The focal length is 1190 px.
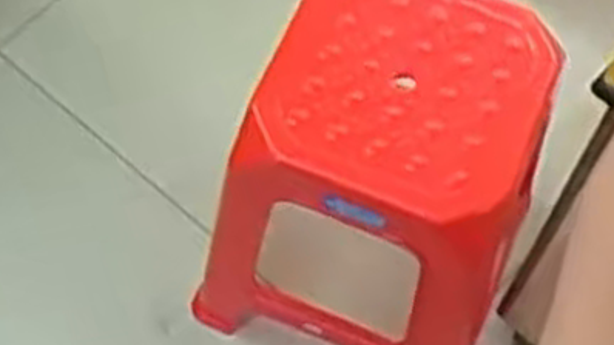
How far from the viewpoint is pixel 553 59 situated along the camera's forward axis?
129.7 cm

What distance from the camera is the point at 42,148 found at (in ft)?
5.300

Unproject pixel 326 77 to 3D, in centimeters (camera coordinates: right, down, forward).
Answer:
(1.9, -9.7, 123.3)

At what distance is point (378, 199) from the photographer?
1.201 meters

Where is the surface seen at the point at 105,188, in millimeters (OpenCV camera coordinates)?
(-283, 23, 1651)

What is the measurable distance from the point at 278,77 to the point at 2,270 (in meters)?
0.642

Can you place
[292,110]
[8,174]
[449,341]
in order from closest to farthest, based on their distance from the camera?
[292,110] < [449,341] < [8,174]

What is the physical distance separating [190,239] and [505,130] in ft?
2.032

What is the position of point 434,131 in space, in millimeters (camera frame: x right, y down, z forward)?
(128, -41, 1228)

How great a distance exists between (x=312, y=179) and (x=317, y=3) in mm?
191

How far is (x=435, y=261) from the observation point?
4.107 ft

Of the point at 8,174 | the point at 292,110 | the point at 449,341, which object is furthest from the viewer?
the point at 8,174

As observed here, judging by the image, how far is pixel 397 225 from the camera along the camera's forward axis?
1.200 m

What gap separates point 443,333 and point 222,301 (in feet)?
0.901

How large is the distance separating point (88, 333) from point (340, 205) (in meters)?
0.669

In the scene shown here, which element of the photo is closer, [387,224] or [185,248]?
[387,224]

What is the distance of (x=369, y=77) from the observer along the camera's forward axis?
124.1 centimetres

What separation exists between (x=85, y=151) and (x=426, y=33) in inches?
22.27

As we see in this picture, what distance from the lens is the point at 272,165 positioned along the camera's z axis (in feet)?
3.928

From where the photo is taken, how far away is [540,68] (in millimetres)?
1281

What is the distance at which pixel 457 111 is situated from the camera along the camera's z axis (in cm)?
124.0

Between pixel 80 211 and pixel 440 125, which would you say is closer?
pixel 440 125
